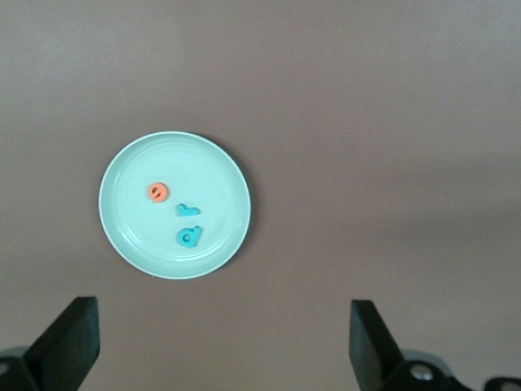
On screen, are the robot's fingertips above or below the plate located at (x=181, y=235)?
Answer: below
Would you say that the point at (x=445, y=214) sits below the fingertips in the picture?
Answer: no
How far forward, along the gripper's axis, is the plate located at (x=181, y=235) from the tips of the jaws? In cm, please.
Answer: 40.8 cm
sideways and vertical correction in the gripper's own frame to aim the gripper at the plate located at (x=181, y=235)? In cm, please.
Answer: 8.7 cm to the left / 9.9 cm down
